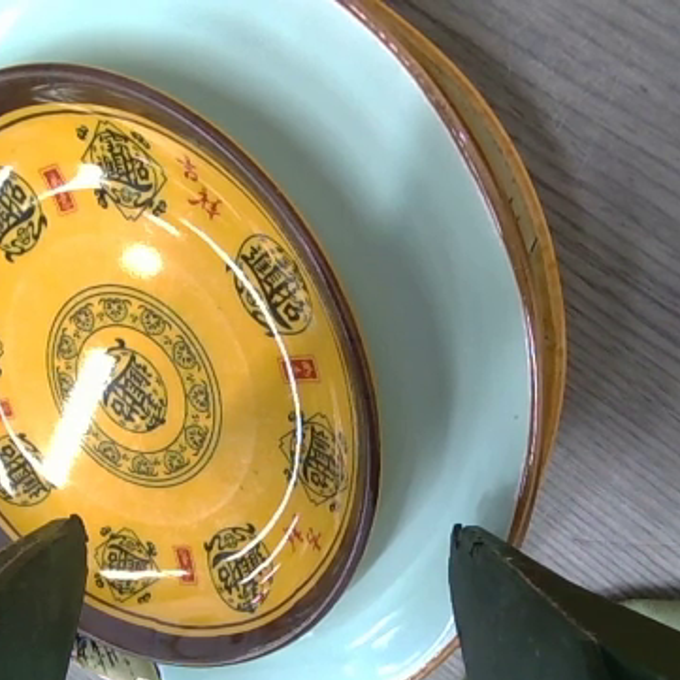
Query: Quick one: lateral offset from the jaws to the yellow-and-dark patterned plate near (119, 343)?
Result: Left by 37 millimeters
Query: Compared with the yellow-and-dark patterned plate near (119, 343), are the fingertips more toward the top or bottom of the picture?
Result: Bottom
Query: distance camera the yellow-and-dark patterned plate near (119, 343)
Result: 185 millimeters
